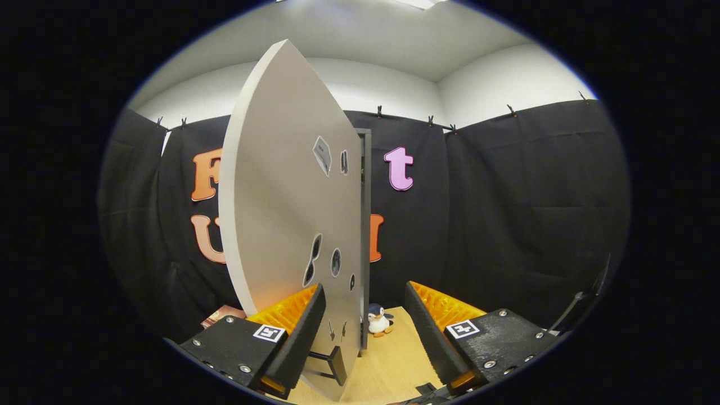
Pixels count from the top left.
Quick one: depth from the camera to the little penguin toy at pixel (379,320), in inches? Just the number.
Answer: 28.6
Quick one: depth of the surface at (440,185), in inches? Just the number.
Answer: 42.2
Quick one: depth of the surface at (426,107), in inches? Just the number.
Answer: 55.2
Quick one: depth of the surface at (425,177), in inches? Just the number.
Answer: 41.3
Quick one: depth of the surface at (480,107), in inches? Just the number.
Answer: 42.3
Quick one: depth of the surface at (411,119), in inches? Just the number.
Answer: 39.8
